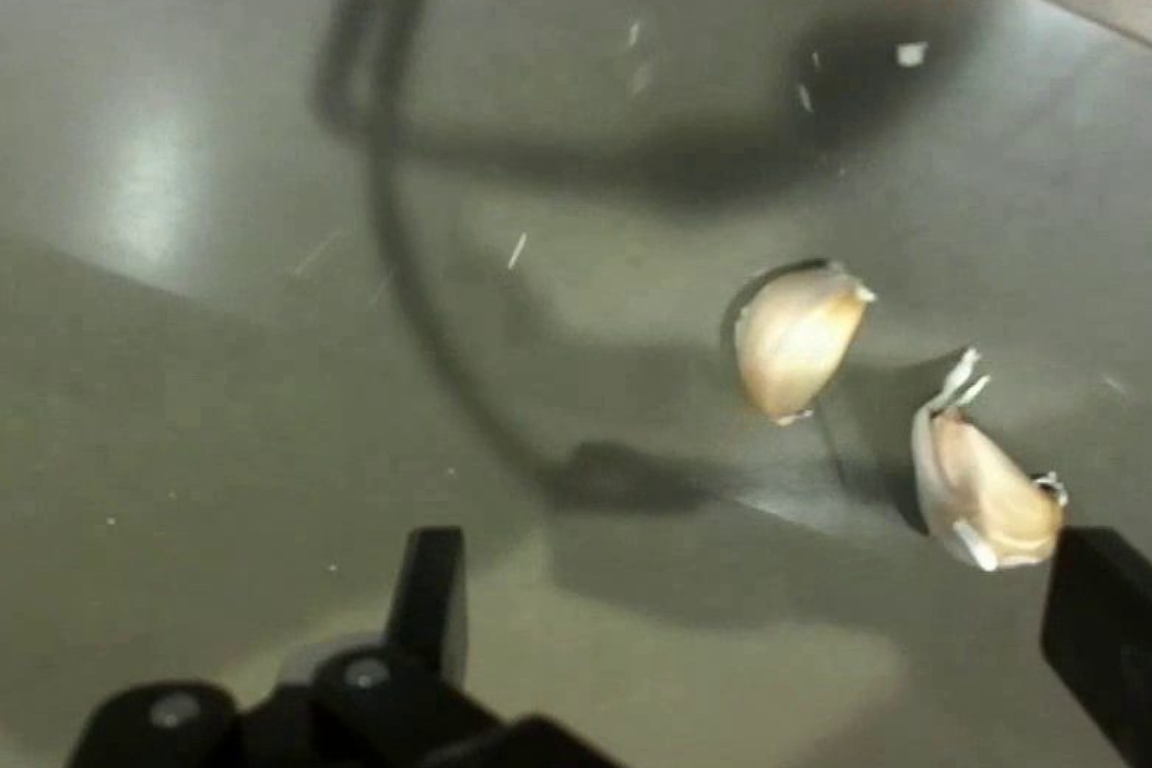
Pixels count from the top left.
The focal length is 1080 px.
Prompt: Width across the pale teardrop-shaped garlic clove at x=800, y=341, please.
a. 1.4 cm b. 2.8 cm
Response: b.

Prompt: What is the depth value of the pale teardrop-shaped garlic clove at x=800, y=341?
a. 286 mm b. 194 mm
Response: b.

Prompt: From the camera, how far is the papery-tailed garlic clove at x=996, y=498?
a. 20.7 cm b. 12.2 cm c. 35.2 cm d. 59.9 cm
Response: a.

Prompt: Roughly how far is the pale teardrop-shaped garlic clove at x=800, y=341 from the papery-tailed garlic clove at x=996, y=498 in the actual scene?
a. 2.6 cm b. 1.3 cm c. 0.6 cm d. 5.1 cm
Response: d.

